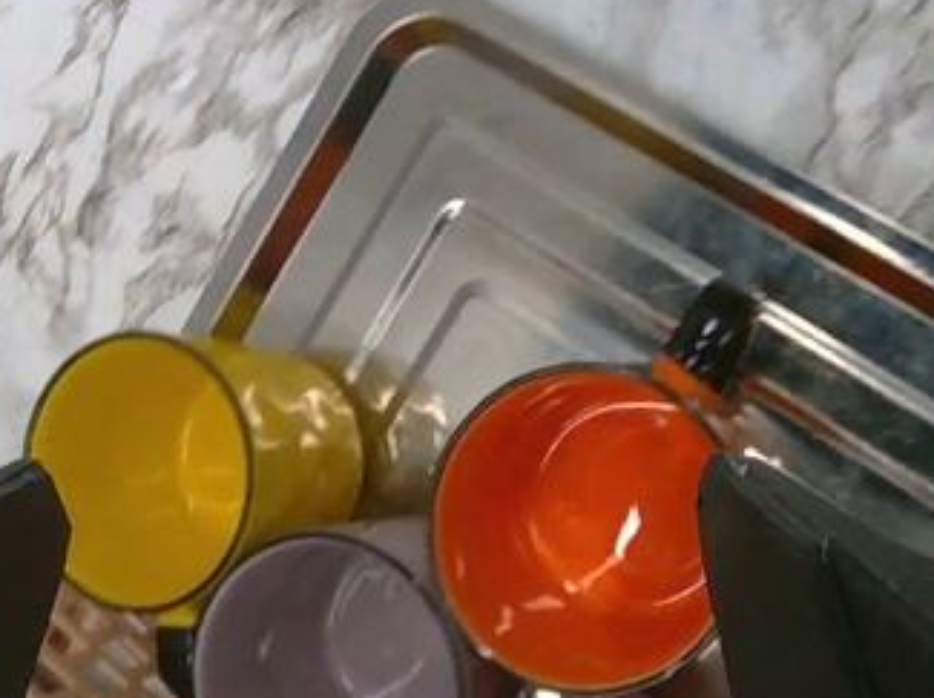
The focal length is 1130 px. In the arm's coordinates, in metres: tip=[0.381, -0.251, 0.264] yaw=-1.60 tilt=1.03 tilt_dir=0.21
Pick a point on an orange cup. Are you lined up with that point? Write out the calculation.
Orange cup: pixel (573, 472)
Spot straight below the gripper: (668, 470)
Gap right in the image: about -0.031 m
Gap up in the image: about -0.001 m
Image right, in the arm's axes = (cos(yaw), sin(yaw)) = (cos(-1.60), sin(-1.60)) = (-0.029, -1.000)
Image up, in the arm's axes = (-sin(yaw), cos(yaw)) = (1.000, -0.029)
Move = gap right * image right + gap up * image up = -0.031 * (-0.029, -1.000) + (-0.001) * (1.000, -0.029) = (0.000, 0.031) m
Target = tip + move = (0.381, -0.251) + (0.000, 0.031) = (0.381, -0.220) m
Length of the move = sqrt(0.000^2 + 0.031^2) = 0.031 m
Lined up (within 0.02 m)? 0.031 >= 0.02, so no
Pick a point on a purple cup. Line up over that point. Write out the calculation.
Purple cup: pixel (343, 693)
Spot straight below the gripper: (668, 470)
Gap right in the image: about -0.116 m
Gap up in the image: about -0.078 m
Image right, in the arm's axes = (cos(yaw), sin(yaw)) = (cos(-1.60), sin(-1.60)) = (-0.029, -1.000)
Image up, in the arm's axes = (-sin(yaw), cos(yaw)) = (1.000, -0.029)
Move = gap right * image right + gap up * image up = -0.116 * (-0.029, -1.000) + (-0.078) * (1.000, -0.029) = (-0.075, 0.118) m
Target = tip + move = (0.381, -0.251) + (-0.075, 0.118) = (0.306, -0.133) m
Length of the move = sqrt((-0.075)^2 + 0.118^2) = 0.140 m
Lined up already (within 0.02 m)? 0.140 >= 0.02, so no
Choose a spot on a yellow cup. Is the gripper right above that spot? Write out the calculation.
Yellow cup: pixel (188, 455)
Spot straight below the gripper: (668, 470)
Gap right in the image: about -0.181 m
Gap up in the image: about 0.006 m
Image right, in the arm's axes = (cos(yaw), sin(yaw)) = (cos(-1.60), sin(-1.60)) = (-0.029, -1.000)
Image up, in the arm's axes = (-sin(yaw), cos(yaw)) = (1.000, -0.029)
Move = gap right * image right + gap up * image up = -0.181 * (-0.029, -1.000) + 0.006 * (1.000, -0.029) = (0.011, 0.181) m
Target = tip + move = (0.381, -0.251) + (0.011, 0.181) = (0.392, -0.070) m
Length of the move = sqrt(0.011^2 + 0.181^2) = 0.181 m
Lined up (within 0.02 m)? 0.181 >= 0.02, so no
